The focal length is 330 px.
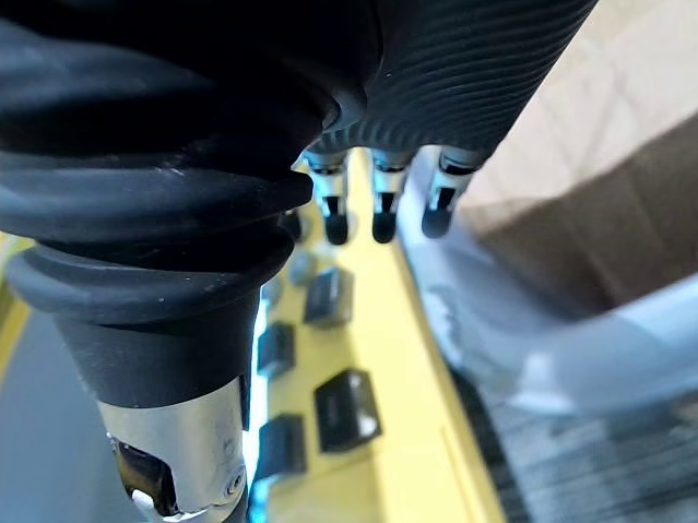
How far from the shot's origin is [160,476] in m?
0.072

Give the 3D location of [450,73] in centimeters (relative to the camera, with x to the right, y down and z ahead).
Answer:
(2.1, -4.0, 7.3)

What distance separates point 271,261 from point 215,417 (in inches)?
1.59

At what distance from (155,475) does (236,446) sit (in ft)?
0.061

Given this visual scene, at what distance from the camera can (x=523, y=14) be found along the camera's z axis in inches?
2.48

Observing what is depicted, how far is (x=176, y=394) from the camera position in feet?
0.210

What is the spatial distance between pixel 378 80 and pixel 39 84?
0.196ft

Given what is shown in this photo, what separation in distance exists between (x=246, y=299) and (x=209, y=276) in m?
0.012

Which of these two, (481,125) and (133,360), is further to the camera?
(481,125)

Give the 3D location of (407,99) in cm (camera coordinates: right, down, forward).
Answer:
(1.4, -3.8, 8.1)

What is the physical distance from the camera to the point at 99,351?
56 mm

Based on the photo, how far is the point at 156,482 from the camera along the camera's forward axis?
0.072 metres

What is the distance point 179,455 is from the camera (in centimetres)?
7.1

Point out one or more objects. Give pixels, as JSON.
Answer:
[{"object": "yellow table", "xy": [403, 437]}, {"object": "housings", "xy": [349, 408]}]

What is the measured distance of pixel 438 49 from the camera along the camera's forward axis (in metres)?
0.066

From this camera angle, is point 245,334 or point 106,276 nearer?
point 106,276

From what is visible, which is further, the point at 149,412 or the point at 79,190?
the point at 149,412

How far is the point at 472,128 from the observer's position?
93mm
